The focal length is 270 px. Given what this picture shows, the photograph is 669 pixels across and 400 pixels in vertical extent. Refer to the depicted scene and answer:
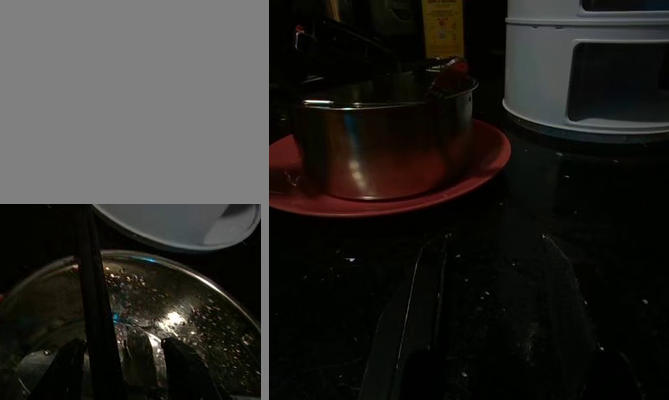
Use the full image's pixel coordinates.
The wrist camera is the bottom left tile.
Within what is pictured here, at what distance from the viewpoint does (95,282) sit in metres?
0.100

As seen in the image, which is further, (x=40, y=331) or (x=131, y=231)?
(x=131, y=231)

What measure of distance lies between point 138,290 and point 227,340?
63 millimetres

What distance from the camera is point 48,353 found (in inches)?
5.69

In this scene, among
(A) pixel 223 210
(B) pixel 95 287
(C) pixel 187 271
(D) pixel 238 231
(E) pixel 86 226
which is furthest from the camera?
(D) pixel 238 231

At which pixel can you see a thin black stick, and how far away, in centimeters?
[93,318], 8.9 centimeters

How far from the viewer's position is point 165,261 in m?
0.156

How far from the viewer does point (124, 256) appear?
0.490 ft

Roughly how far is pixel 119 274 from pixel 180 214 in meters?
0.116

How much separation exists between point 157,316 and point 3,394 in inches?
3.87

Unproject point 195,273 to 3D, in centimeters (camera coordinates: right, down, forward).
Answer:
(3.7, -1.6, 15.9)

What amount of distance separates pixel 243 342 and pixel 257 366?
1.5 cm

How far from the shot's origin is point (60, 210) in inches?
10.68

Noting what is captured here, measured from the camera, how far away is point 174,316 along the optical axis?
0.572ft

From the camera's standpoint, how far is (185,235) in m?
0.261

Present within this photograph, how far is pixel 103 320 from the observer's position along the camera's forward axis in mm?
89

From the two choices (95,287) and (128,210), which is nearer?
(95,287)

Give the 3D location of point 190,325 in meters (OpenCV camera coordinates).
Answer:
(0.038, 0.015, 0.177)
